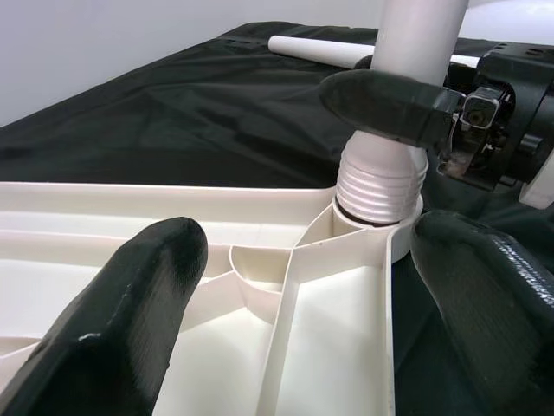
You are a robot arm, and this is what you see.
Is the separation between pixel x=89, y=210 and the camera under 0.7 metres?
yep

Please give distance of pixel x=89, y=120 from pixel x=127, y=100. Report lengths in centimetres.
6.9 centimetres

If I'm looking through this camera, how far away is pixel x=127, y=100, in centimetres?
53.8 centimetres

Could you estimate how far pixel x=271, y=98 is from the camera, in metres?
0.479 metres

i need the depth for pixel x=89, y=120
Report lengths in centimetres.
49.7 centimetres

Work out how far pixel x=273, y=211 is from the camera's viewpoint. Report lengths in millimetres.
272 millimetres

